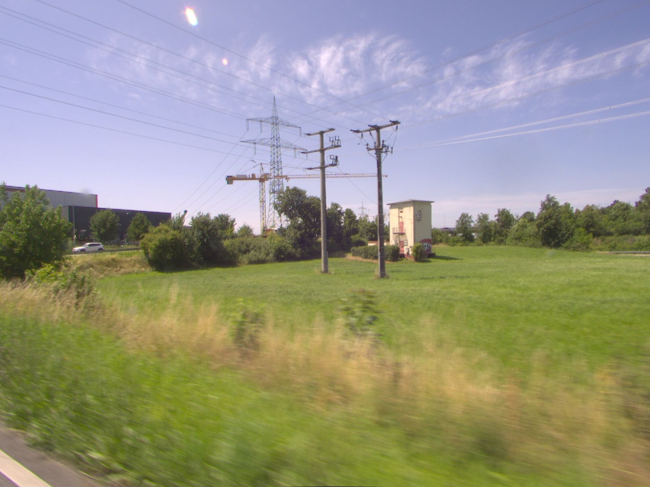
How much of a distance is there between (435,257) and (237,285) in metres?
49.8

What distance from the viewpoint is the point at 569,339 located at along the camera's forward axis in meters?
11.6

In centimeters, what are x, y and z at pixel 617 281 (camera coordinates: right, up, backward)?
(1976, -250, -2654)

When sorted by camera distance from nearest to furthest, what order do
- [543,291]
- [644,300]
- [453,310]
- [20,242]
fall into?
1. [453,310]
2. [644,300]
3. [543,291]
4. [20,242]

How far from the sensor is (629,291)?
2316 cm

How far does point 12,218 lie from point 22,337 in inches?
1746

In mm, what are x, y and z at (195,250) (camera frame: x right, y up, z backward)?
(-19858, -1040, -61534)

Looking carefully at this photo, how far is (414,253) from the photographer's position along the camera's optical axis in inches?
2722

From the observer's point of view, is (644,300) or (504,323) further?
(644,300)

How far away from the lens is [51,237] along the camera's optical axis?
40707mm

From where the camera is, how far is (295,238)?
260 feet

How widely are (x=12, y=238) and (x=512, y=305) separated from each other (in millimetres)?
41571

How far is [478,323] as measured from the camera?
1469cm

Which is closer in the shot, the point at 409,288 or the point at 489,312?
the point at 489,312

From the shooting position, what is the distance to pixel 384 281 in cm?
3358

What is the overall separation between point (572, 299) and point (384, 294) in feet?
31.2

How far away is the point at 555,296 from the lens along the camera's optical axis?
66.9 ft

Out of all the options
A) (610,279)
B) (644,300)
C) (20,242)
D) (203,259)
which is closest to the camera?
(644,300)

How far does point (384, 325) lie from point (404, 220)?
6117 cm

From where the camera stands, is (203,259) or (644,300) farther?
(203,259)

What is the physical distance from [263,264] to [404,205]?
27997mm

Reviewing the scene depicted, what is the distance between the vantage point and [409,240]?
73.0m

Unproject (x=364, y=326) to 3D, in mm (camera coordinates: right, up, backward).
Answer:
(1493, -2977, -14828)
